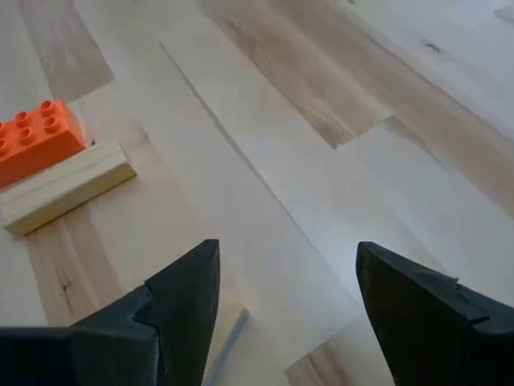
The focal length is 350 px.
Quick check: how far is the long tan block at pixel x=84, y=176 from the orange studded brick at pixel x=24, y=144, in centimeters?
4.9 centimeters.
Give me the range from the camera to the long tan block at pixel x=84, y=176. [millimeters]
196 millimeters.
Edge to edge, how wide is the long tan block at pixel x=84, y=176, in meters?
0.027 meters.
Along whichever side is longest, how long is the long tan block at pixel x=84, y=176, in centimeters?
7.4 centimeters.
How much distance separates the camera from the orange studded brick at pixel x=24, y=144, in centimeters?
20.7 centimeters.
